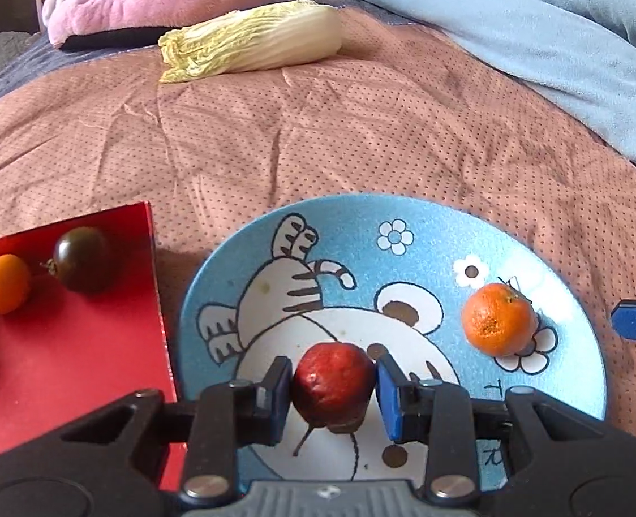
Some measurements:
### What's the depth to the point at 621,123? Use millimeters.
332 millimeters.

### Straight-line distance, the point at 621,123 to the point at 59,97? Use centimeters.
60.6 centimeters.

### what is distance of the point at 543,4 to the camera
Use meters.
0.401 meters.

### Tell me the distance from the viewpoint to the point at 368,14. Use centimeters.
51.5 centimeters.

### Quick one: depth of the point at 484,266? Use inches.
9.4 inches.

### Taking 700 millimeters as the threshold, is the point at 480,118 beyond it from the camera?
No.

